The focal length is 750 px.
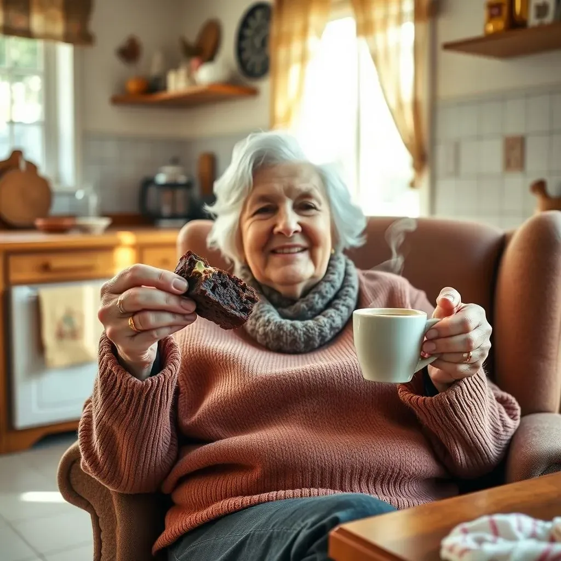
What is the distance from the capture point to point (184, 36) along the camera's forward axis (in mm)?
4594

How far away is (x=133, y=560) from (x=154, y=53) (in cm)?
366

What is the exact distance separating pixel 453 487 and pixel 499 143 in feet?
6.08

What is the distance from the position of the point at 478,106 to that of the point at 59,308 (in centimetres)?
194

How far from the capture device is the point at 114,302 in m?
1.16

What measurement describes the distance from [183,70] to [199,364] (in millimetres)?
3087

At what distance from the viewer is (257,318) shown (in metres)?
1.53

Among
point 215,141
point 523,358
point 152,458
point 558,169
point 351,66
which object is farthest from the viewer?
point 215,141

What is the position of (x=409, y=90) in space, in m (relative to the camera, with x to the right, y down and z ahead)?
(0.55, -0.81, 3.19)

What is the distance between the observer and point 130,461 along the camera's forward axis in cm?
130

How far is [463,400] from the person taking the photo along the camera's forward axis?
1.28 meters

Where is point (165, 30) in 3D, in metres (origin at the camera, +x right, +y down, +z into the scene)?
(-0.70, -1.52, 4.53)

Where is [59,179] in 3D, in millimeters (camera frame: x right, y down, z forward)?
(-1234, -561, 4164)

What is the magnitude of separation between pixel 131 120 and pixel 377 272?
3061 millimetres

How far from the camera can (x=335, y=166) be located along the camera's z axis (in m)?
1.70

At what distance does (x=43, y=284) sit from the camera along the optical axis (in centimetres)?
322

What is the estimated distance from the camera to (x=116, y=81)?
4.34m

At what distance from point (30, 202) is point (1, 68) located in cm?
78

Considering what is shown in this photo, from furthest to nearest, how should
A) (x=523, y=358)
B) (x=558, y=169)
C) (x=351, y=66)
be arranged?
(x=351, y=66) > (x=558, y=169) > (x=523, y=358)

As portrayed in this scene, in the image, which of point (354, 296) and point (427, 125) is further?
point (427, 125)

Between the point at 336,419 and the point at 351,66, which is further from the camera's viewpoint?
the point at 351,66

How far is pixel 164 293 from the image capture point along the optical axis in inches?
44.4
